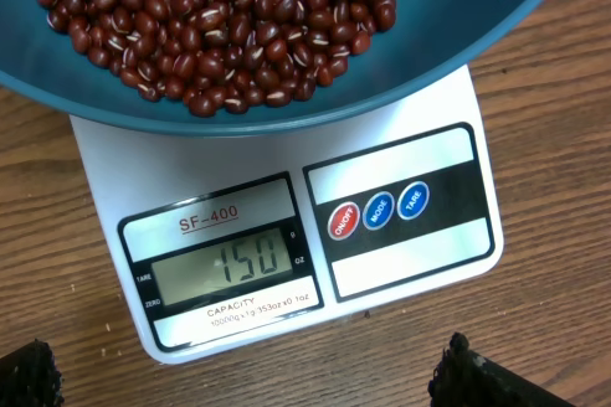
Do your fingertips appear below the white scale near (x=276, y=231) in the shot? yes
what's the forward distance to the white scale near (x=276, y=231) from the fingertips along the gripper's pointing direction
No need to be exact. 0.07 m
